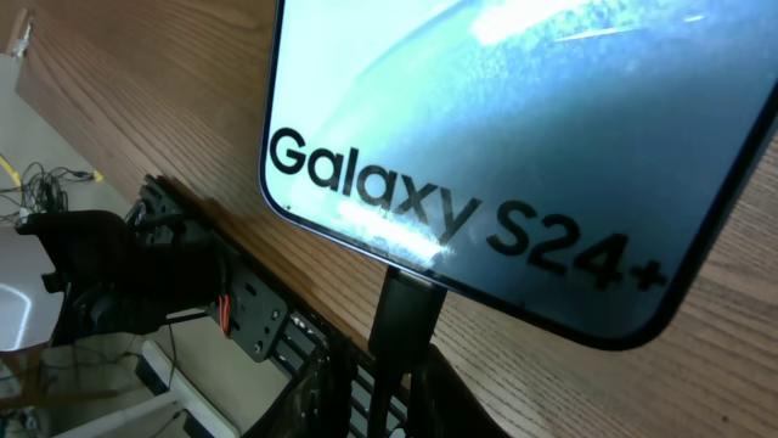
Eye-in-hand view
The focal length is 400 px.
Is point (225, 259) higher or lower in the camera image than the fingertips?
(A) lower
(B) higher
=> B
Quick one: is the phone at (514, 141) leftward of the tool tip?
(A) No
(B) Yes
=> A
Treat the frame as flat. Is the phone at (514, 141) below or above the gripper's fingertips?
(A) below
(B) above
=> B
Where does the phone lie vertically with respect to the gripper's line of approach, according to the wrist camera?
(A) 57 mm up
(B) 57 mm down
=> A
